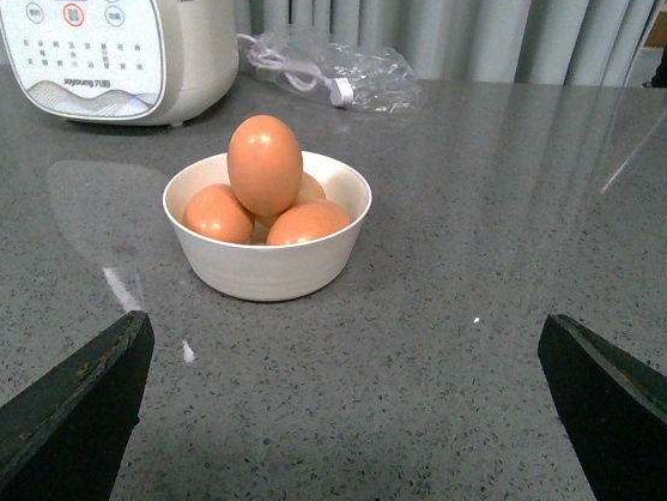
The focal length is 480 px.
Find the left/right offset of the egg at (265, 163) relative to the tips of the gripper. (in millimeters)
Lining my fingers up with the egg at (265, 163) takes a sideways move of 26 mm to the left.
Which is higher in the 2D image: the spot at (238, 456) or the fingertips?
In the 2D image, the fingertips appear higher than the spot at (238, 456).
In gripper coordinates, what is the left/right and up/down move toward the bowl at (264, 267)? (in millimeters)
The sideways and vertical offset from the gripper's axis to the bowl at (264, 267) is 26 mm to the left and 71 mm down.
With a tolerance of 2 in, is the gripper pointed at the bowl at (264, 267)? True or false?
false
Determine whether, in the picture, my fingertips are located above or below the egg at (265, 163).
The fingertips appear below the egg at (265, 163) in the picture.
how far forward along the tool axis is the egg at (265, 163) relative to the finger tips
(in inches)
Only counting the approach direction, the egg at (265, 163) is forward of the fingertip plane by 6.2 in.
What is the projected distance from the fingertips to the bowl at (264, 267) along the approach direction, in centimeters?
The forward offset of the bowl at (264, 267) from the gripper's fingertips along the approach axis is 11.9 cm.
